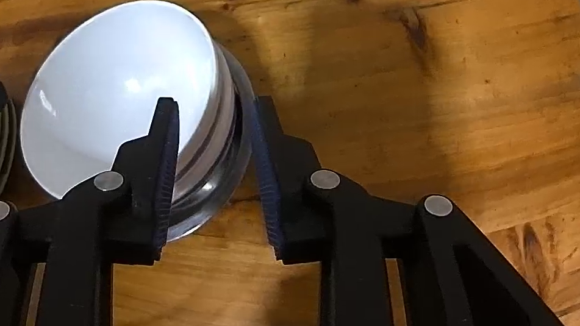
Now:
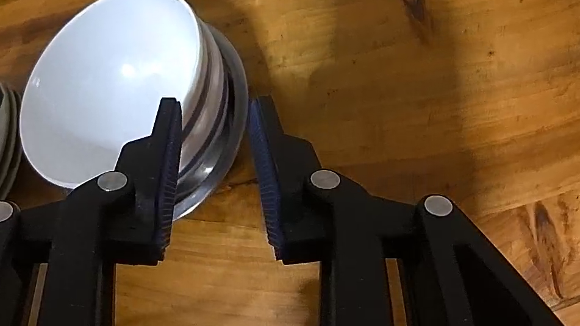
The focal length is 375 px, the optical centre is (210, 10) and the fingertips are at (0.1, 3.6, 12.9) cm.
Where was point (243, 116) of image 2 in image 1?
[249, 136]
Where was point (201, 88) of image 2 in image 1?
[214, 114]
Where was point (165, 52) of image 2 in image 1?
[173, 67]
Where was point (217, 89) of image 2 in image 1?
[227, 113]
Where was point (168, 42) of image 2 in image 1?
[177, 58]
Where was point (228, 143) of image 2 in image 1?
[234, 164]
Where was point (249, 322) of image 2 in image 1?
out of view
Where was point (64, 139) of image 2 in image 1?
[66, 146]
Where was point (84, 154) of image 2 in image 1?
[86, 161]
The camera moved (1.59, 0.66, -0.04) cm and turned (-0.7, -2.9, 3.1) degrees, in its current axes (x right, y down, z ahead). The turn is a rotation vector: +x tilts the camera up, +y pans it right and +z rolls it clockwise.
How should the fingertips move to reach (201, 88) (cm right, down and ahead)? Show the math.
Match in image 1: (214, 114)
Lens distortion: small
Corrected for the turn = (214, 114) rotated by (0.7, 2.9, -3.1) degrees = (238, 108)
Disparity in x = 238 - 201 = 37 px
Pixels from centre = 238 - 210 = 28 px
Depth = (focal length * move right - pixels from centre * move ahead) / disparity = (375 * 1.59 - 28 * (-0.04)) / 37 = (596.25 - (-1.12)) / 37 = 597.37 / 37 = 16.1 cm
Right of the camera = (x - centre x) * depth / focal length = (201 - 210) * 16.1 / 375 = -0.4 cm
Down from the camera = (y - centre y) * depth / focal length = (88 - 10) * 16.1 / 375 = 3.3 cm
Offset = (right, down, depth) - fingertips = (-0.4, 3.3, 16.1) - (0.1, 3.6, 12.9) = (-0.5, -0.3, 3.2) cm
If I closed now, would that point be between the fingertips? no
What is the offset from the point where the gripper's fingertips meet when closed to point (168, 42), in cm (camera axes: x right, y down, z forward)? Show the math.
Match in image 1: (177, 58)
Lens distortion: small
Corrected for the turn = (177, 58) rotated by (0.7, 2.9, -3.1) degrees = (199, 54)
Disparity in x = 199 - 168 = 31 px
Pixels from centre = 199 - 210 = -11 px
Depth = (focal length * move right - pixels from centre * move ahead) / disparity = (375 * 1.59 - (-11) * (-0.04)) / 31 = (596.25 - 0.44) / 31 = 595.81 / 31 = 19.2 cm
Right of the camera = (x - centre x) * depth / focal length = (168 - 210) * 19.2 / 375 = -2.2 cm
Down from the camera = (y - centre y) * depth / focal length = (42 - 10) * 19.2 / 375 = 1.6 cm
Offset = (right, down, depth) - fingertips = (-2.2, 1.6, 19.2) - (0.1, 3.6, 12.9) = (-2.3, -2.0, 6.3) cm
If I closed now, would that point be between the fingertips? no
